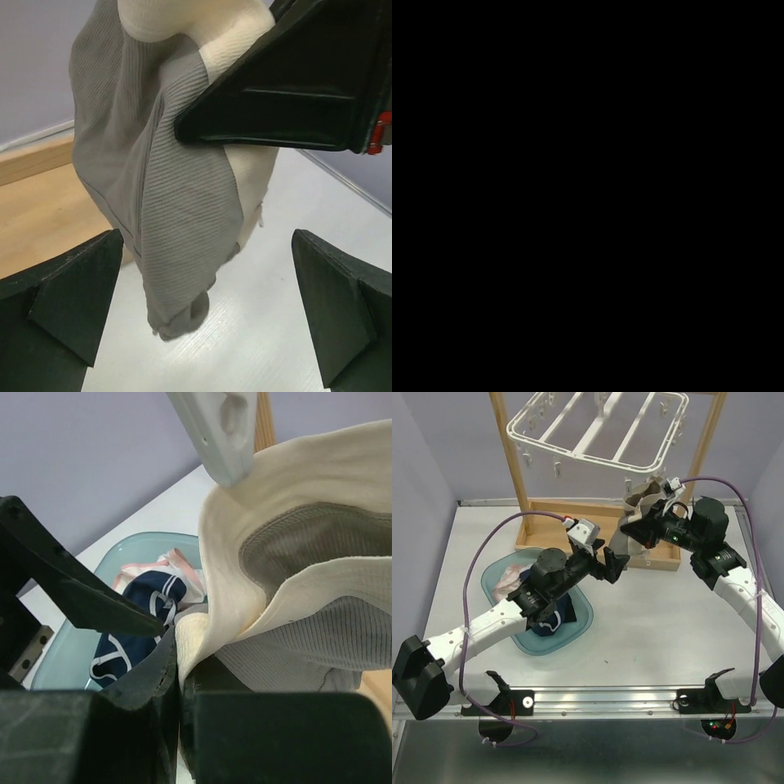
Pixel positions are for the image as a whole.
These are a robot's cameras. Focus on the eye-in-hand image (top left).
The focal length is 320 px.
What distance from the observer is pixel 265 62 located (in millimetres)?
129

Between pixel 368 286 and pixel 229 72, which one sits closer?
pixel 368 286

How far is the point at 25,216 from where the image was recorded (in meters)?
0.489

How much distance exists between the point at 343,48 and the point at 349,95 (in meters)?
0.019

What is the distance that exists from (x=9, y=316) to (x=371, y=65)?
147 millimetres

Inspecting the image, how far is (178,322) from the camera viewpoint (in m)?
0.165

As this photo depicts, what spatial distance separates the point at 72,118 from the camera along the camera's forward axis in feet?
2.173

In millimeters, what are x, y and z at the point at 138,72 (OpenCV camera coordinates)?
(-28, -60, 157)

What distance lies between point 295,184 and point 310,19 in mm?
534

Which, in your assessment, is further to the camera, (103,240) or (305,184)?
(305,184)

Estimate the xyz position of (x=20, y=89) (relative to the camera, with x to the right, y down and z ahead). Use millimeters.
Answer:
(-291, -178, 554)

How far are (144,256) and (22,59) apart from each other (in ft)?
1.668

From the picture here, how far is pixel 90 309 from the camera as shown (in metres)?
0.117

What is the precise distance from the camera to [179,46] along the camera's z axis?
14.9 cm

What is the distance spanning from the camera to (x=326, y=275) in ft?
0.335

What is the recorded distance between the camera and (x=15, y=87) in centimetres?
54.7

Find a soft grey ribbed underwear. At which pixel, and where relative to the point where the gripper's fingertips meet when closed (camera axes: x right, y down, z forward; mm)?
[160,180], offset (-22, -26, 1)

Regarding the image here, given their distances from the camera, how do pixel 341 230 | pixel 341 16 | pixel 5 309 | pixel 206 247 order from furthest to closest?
pixel 341 230 → pixel 206 247 → pixel 341 16 → pixel 5 309
